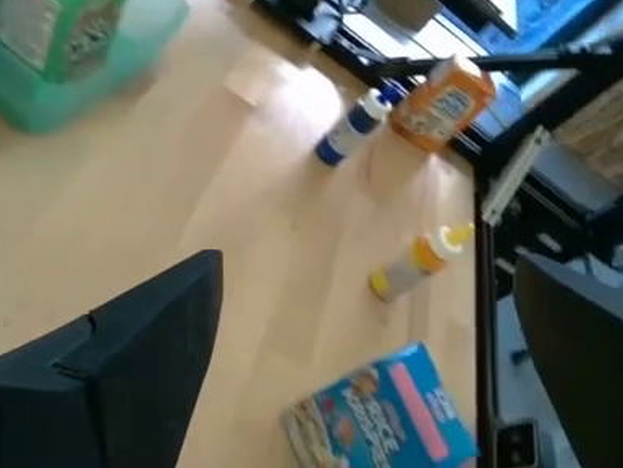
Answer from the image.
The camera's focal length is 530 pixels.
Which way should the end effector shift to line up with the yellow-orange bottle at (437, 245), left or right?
right
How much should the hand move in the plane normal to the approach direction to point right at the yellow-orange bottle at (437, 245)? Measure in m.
0.094 m right, 0.154 m down
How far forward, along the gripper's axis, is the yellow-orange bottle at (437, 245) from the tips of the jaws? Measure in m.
0.320 m
